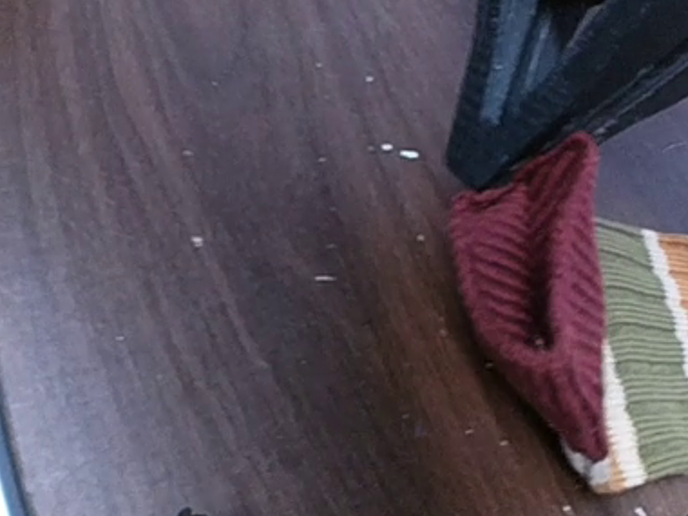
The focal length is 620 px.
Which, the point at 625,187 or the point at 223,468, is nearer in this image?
the point at 223,468

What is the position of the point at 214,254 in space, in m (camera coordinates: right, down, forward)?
(-0.033, -0.001, 0.154)

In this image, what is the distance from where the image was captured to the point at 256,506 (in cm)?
12.6

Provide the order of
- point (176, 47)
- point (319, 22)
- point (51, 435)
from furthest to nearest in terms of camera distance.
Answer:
point (319, 22) → point (176, 47) → point (51, 435)

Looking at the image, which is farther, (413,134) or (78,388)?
(413,134)

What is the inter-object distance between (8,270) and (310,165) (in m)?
0.088

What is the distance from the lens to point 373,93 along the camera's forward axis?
0.637 feet

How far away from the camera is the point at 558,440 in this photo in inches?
5.77

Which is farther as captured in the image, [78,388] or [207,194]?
[207,194]

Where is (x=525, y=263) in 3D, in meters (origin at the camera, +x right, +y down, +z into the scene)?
(0.038, 0.001, 0.124)

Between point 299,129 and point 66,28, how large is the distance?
0.088 metres

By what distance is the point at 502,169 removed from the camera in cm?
13.5

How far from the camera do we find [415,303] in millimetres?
159

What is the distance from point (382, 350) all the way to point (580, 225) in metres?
0.059

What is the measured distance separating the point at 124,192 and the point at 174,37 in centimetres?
6.3

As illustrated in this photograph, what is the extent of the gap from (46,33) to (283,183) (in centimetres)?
9.8

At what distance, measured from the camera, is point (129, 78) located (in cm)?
17.6

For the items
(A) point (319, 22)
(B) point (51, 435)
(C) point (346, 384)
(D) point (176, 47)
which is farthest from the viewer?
(A) point (319, 22)

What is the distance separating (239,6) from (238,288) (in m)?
0.108

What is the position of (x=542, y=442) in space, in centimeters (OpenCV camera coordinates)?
(4.9, 4.8, 14.6)

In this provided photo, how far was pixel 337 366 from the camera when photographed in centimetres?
14.6

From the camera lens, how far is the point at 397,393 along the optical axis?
0.146 m

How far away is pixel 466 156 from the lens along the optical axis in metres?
0.139
